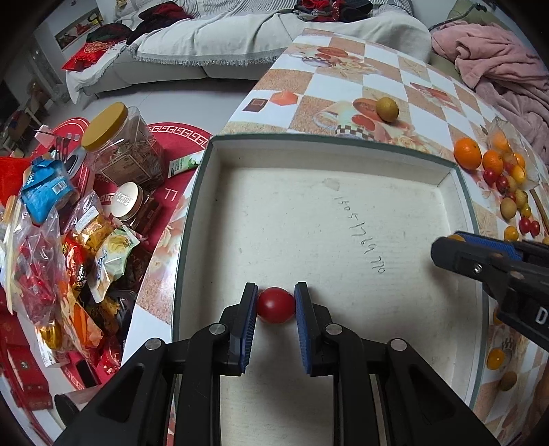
estimated depth of pixel (430, 141) (cm):
18.1
estimated 3D distance, pixel (141, 92) to pixel (222, 259) (cm):
184.0
farther from viewpoint pixel (255, 379) vs pixel (206, 243):
pixel (206, 243)
pixel (174, 93) depth (from camera) (cm):
105.6
farthest of pixel (222, 259) and pixel (113, 208):
pixel (113, 208)
pixel (141, 92) observed depth (cm):
113.7
3D distance between pixel (174, 93) and pixel (206, 243) (cm):
145.7
pixel (430, 141) distance from pixel (113, 208) (cm):
49.4
